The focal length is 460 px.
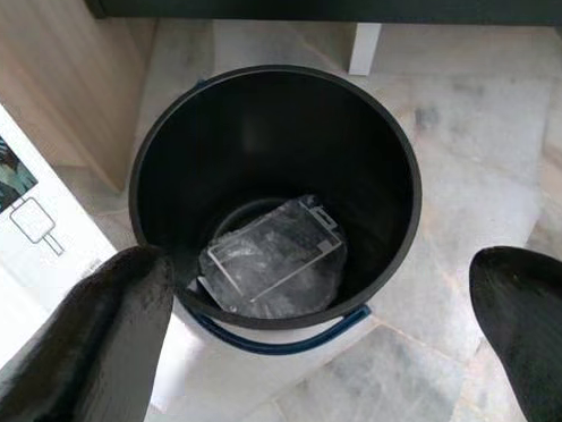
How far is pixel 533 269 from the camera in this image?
0.271 feet

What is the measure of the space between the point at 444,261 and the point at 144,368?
0.679 meters

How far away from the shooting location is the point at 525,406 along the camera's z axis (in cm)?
8.6

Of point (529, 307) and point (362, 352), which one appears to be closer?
point (529, 307)

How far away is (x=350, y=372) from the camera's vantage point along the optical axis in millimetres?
644

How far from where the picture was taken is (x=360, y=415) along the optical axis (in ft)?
2.050

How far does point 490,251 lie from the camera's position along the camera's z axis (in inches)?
3.77

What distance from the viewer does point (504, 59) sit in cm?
84.2

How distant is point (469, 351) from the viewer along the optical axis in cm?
65.3

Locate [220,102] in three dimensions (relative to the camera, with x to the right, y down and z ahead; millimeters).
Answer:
(-72, -127, 536)

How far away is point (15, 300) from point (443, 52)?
0.810 meters

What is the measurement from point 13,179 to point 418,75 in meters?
0.731

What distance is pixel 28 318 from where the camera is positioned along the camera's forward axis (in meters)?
0.260

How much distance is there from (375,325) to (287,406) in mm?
171

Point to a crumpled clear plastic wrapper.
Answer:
(269, 267)

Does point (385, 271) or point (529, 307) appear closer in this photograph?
point (529, 307)

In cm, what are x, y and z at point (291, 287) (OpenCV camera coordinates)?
(1.4, 10.7, 64.1)

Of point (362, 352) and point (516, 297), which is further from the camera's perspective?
point (362, 352)
